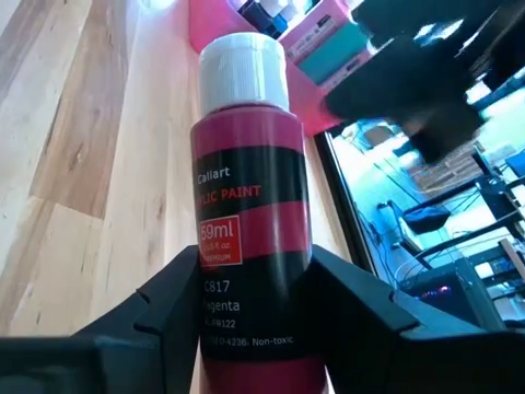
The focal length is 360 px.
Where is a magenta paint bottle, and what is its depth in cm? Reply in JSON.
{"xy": [245, 208], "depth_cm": 8.5}
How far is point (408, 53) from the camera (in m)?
0.163
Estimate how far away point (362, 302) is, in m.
0.068
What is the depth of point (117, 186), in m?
0.232
